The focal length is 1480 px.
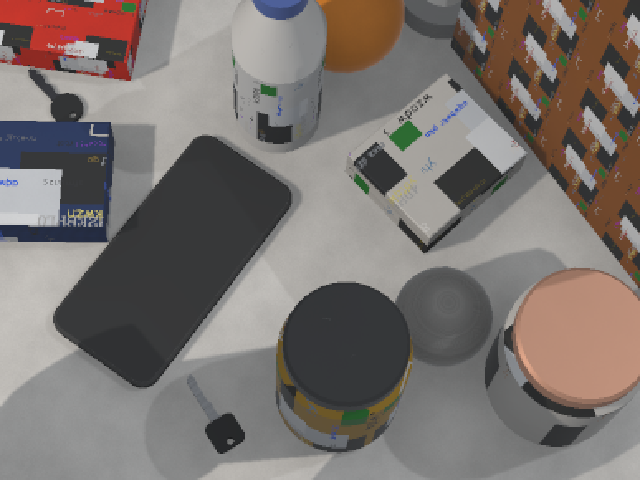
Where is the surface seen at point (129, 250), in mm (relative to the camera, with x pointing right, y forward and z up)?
(-111, 870, -6)

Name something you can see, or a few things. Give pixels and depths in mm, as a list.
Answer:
- phone (172,260): 869 mm
- key (58,101): 905 mm
- ball (445,315): 814 mm

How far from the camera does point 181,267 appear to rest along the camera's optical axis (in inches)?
34.17

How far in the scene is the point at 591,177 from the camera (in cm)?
85.3

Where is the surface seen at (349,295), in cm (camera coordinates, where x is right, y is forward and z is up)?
(1.5, 76.1, -2.8)

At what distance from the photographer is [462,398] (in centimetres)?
85.6

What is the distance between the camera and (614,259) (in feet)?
2.91

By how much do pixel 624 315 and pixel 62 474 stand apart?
12.66 inches

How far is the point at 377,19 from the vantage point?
0.87m

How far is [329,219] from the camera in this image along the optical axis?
0.89 metres

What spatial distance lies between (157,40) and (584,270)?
0.32 metres

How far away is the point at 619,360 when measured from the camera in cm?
76.3

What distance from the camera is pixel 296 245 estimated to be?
88.3 cm
